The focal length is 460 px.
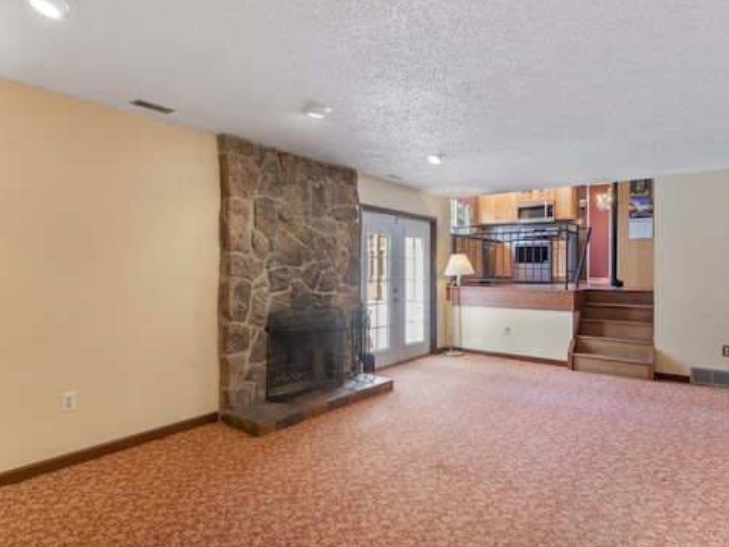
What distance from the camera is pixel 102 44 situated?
240 centimetres

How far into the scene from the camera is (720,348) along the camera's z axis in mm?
5256

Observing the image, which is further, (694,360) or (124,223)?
(694,360)

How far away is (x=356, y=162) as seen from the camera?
4989 mm

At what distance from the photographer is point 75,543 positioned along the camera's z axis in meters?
2.23

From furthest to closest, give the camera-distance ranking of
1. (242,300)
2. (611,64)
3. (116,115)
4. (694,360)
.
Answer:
1. (694,360)
2. (242,300)
3. (116,115)
4. (611,64)

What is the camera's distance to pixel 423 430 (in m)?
3.81

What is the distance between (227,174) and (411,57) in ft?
6.98

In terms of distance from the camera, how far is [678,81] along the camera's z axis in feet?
9.37

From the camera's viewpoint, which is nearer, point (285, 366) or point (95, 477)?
point (95, 477)

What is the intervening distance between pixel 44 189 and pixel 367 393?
10.9 feet

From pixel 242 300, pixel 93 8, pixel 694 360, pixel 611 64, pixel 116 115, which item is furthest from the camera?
pixel 694 360

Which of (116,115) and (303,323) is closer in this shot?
(116,115)

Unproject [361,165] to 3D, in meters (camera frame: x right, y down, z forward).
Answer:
(-0.04, -1.22, 5.14)

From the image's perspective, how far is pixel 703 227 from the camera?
5.31 meters

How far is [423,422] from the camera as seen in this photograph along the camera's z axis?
4.00m

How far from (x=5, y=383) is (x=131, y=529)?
1331 millimetres

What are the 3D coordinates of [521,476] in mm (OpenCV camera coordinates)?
(1014, 1311, 2980)

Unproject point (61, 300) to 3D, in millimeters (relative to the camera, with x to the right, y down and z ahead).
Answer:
(-2070, 186, 3098)

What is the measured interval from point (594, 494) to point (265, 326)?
2902mm

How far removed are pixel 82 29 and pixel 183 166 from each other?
1588 millimetres

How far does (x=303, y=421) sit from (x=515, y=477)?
1852 millimetres

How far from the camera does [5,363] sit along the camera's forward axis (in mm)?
2855
